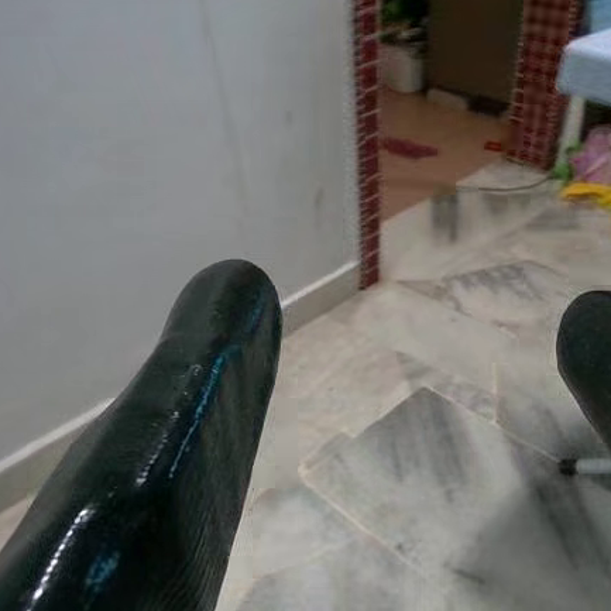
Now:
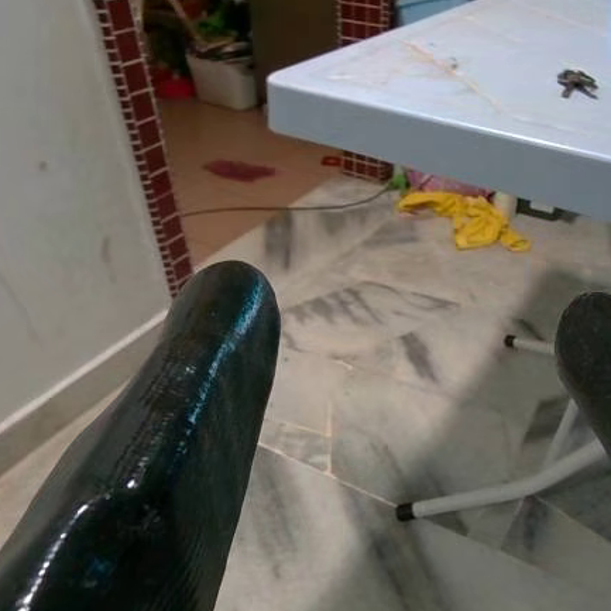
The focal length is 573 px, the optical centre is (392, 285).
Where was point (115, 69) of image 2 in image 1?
[356, 41]
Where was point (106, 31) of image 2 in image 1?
[357, 7]
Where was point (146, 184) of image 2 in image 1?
[361, 145]
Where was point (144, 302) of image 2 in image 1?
[339, 250]
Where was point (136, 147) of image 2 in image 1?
[359, 111]
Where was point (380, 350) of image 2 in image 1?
[541, 324]
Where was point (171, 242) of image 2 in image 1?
[369, 200]
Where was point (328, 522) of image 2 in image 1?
[494, 464]
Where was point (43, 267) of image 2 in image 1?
[274, 207]
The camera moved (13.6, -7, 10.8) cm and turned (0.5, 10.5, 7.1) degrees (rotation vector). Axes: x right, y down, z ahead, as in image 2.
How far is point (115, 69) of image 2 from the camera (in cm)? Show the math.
Match in image 1: (356, 41)
Lens distortion: small
Without the rotation = (356, 41) rotated by (-0.5, -10.5, -7.1) degrees = (218, 52)
Shift in x = 218 - 115 = 103 px
Pixels from centre = 218 - 392 = -174 px
Depth = (focal length * move right - pixels from centre * move ahead) / shift = (573 * 13.6 - (-174) * 10.8) / 103 = (7792.8 - (-1879.2)) / 103 = 9672 / 103 = 93.9 cm
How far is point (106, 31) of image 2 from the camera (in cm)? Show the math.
Match in image 1: (357, 7)
Lens distortion: small
Without the rotation = (357, 7) rotated by (-0.5, -10.5, -7.1) degrees = (214, 17)
Shift in x = 214 - 106 = 108 px
Pixels from centre = 214 - 392 = -178 px
Depth = (focal length * move right - pixels from centre * move ahead) / shift = (573 * 13.6 - (-178) * 10.8) / 108 = (7792.8 - (-1922.4)) / 108 = 9715.2 / 108 = 90.0 cm
